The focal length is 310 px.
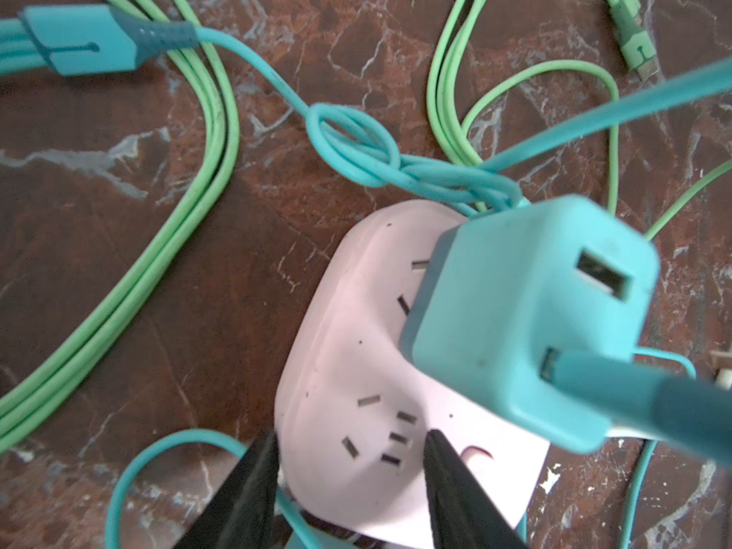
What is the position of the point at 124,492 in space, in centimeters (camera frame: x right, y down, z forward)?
(-7.7, 6.5, 9.4)

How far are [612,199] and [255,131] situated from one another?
0.578 feet

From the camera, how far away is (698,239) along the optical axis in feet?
0.651

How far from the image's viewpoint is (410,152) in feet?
0.426

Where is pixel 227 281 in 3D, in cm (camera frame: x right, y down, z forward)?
(-4.9, 0.2, 10.6)

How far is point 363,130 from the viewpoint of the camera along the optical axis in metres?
0.104

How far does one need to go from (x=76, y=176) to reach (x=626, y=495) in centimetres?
28.7

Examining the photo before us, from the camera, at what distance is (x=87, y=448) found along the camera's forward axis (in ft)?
0.302

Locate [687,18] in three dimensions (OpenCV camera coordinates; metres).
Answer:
(0.191, -0.143, 0.192)

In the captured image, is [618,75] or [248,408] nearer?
[248,408]

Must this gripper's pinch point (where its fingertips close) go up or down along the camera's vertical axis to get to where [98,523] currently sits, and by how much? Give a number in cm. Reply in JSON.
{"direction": "down", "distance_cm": 2.3}

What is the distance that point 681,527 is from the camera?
0.640 ft

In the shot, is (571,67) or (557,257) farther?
(571,67)

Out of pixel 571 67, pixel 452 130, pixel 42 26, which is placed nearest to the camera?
pixel 42 26

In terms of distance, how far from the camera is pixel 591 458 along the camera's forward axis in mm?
168

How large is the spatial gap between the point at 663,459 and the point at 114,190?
0.298 metres

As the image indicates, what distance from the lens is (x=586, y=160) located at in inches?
6.50

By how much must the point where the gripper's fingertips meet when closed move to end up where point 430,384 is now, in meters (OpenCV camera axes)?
(0.025, -0.018, 0.005)

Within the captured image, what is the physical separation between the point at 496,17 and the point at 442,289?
0.137m

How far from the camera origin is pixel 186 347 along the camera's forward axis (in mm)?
102

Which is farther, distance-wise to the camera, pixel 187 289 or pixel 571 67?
pixel 571 67

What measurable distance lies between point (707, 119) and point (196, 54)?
11.29 inches

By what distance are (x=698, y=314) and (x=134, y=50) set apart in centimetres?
30.6

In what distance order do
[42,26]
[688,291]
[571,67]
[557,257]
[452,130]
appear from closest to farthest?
[557,257], [42,26], [452,130], [571,67], [688,291]

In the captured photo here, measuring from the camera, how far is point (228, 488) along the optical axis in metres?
0.069

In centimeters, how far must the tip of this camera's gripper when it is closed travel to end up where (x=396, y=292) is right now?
4.8

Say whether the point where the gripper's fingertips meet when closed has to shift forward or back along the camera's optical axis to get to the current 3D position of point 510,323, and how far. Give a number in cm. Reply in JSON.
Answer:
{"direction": "back", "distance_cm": 4.0}
